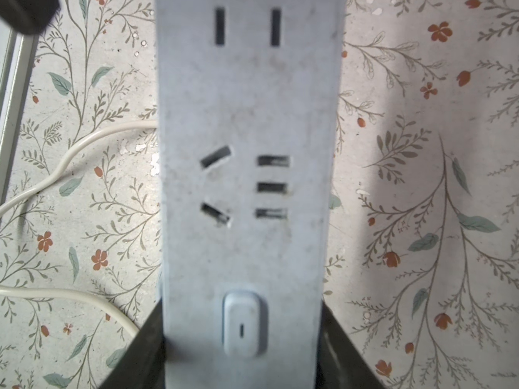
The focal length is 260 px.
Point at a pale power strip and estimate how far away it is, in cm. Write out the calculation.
Pixel: (246, 118)
Opposite edges: (161, 169), (331, 169)
Apparent size = 331 - 161 = 170 px
Actual size ≈ 4.0 cm
Depth = focal length × actual size / apparent size = 260 × 4.0 / 170 = 6.1 cm
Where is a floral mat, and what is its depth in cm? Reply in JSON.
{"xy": [472, 186], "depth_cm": 19.9}
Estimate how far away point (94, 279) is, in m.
0.248
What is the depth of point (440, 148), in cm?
20.4
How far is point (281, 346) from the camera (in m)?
0.067
